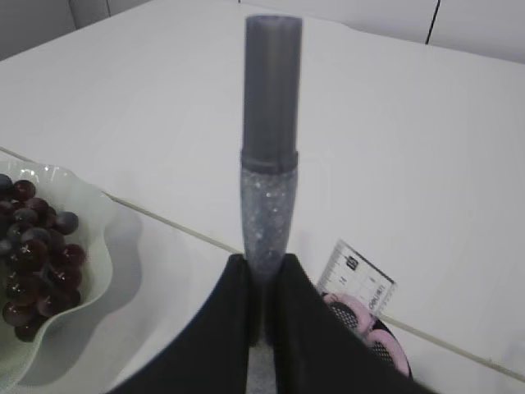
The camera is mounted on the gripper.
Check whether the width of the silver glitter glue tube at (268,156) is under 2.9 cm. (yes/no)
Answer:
Yes.
